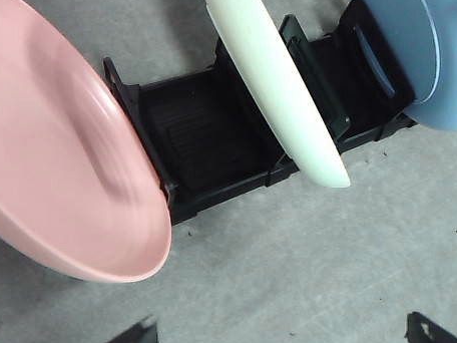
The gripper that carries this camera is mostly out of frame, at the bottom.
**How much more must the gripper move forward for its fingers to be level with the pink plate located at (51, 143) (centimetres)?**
19.9 centimetres

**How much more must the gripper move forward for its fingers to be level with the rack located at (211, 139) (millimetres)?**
299 millimetres

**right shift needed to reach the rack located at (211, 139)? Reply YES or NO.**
NO

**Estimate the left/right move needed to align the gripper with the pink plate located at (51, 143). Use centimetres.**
left 15.6 centimetres

